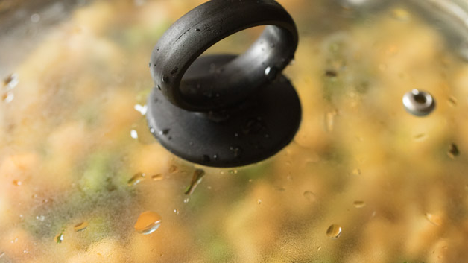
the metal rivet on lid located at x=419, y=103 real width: 1cm
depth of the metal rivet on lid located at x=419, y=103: 27cm
